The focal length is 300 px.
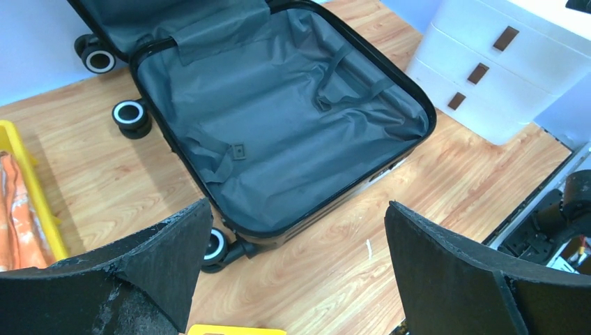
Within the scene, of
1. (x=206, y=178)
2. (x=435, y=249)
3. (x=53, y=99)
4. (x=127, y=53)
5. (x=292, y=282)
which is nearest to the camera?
(x=435, y=249)

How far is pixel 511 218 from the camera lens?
0.566m

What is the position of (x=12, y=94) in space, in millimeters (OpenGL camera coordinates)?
(-540, 142, -558)

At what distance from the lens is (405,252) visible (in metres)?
0.119

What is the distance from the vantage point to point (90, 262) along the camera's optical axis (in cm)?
7.2

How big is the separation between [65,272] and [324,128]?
54.9cm

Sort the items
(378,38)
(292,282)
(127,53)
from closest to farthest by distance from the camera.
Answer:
(292,282), (127,53), (378,38)

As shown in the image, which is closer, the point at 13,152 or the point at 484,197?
the point at 13,152

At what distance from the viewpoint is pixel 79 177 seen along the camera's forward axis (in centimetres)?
49.8

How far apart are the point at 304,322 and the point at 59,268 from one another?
420 millimetres

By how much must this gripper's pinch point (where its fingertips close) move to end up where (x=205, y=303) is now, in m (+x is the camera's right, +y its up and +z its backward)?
(-0.134, -0.172, -0.279)

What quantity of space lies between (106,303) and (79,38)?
639mm

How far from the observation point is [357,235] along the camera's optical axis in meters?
0.510

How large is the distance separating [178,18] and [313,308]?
1.806 feet

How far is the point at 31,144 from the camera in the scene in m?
0.517

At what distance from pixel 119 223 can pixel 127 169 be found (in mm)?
98

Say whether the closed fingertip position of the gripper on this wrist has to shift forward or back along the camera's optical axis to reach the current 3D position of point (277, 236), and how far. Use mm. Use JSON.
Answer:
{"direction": "forward", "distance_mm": 228}

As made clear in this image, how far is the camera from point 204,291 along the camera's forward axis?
1.430 feet

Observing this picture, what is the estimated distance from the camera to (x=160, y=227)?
4.04 inches

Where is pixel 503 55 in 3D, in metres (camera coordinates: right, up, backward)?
(0.361, 0.205, -0.530)

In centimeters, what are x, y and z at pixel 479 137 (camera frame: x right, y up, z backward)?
(39.7, 7.4, -66.3)

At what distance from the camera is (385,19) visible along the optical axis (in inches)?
33.42

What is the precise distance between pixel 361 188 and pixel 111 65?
0.518 meters

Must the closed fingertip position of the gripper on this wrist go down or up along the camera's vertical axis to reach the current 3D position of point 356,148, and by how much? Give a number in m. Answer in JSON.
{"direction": "up", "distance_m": 0.060}

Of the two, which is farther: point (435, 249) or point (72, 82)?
point (72, 82)

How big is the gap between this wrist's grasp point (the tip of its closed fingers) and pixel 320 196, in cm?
32.1

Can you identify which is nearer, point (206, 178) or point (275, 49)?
point (206, 178)
